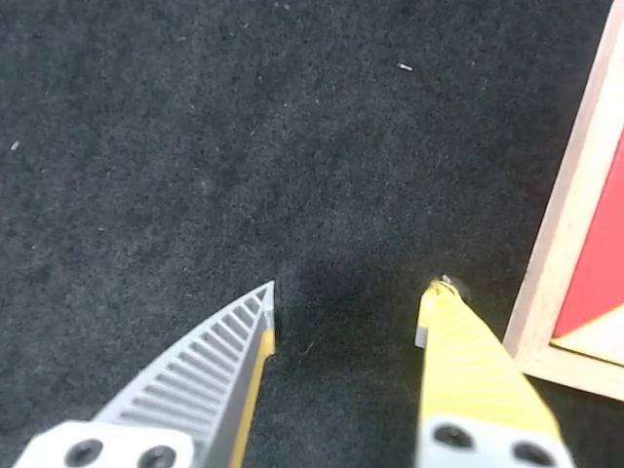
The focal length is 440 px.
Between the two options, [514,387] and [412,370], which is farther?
[412,370]

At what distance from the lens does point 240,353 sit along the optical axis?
9.9 centimetres

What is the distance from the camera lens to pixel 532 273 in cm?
13.7

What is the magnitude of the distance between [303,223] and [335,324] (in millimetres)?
33

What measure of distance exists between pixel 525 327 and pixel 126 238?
0.12 metres

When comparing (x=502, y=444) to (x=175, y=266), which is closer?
(x=502, y=444)

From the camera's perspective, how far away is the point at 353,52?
0.438ft

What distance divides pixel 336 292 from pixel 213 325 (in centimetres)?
4.4

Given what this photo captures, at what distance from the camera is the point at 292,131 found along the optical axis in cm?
13.4

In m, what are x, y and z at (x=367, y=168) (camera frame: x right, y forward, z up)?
(0.020, 0.135, 0.018)

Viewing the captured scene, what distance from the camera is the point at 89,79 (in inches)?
5.24

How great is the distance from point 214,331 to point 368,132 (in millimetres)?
74

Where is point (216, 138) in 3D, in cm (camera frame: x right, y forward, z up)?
(-2.6, 13.4, 2.7)

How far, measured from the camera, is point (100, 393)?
0.14m

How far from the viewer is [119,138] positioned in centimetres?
13.4

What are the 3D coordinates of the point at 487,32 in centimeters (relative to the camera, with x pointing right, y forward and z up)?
(5.6, 13.4, 5.9)

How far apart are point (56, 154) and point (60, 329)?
0.05 m

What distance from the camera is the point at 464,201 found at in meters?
0.14

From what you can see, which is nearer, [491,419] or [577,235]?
[491,419]

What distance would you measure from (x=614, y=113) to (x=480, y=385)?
0.10m

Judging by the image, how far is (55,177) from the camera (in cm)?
13.5
